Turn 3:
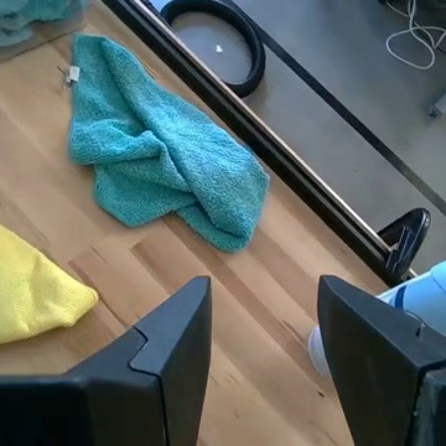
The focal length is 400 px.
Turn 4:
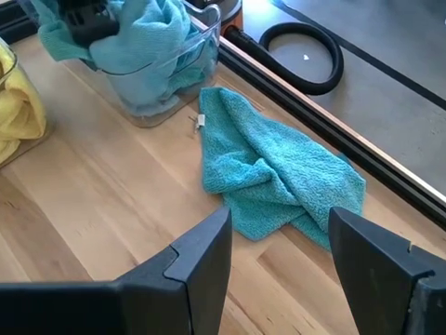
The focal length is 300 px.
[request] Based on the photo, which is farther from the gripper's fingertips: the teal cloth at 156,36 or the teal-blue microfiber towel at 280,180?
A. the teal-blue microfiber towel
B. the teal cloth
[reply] B.
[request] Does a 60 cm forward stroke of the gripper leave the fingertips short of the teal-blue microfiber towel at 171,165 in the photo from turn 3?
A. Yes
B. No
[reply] B.
